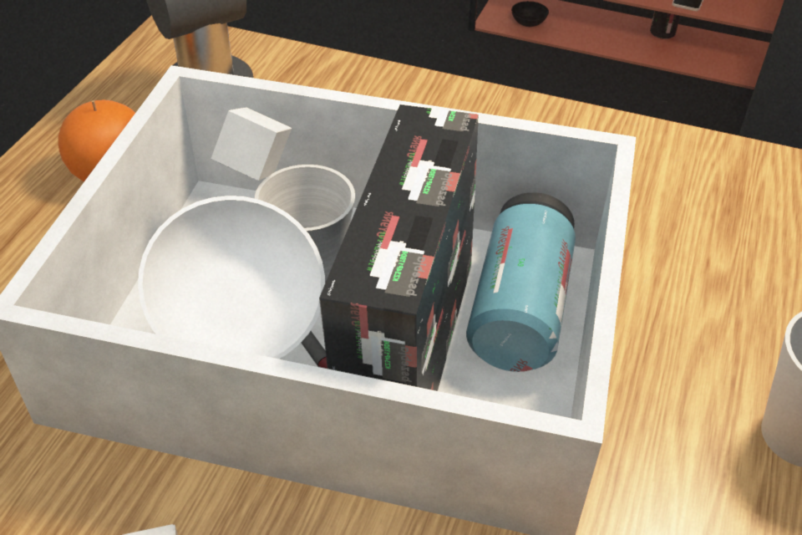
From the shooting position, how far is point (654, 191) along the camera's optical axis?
88.9 cm

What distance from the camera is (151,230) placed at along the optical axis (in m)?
0.80

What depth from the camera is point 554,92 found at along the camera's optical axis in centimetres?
252.6

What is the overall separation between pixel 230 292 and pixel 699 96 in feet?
6.89

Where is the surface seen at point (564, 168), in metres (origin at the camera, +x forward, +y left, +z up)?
(0.774, -0.135, 0.082)

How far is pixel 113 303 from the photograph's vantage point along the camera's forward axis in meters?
0.76

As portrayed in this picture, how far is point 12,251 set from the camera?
0.82 meters

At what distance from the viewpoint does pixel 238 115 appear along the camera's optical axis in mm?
737

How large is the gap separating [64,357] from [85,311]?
0.325 feet

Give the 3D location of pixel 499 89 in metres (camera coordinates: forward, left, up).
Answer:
(1.002, -0.106, 0.190)

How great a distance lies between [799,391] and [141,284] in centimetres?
45.3

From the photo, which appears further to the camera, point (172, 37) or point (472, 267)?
point (172, 37)

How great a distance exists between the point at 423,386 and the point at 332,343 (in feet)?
0.26

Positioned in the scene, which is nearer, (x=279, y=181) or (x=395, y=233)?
(x=395, y=233)

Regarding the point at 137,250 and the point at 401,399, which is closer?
the point at 401,399

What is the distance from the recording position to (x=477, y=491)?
614 mm

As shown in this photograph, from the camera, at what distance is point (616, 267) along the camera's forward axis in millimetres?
648

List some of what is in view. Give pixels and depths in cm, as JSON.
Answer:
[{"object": "jar", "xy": [523, 284], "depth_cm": 70.0}, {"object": "bowl", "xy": [232, 277], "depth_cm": 70.7}]
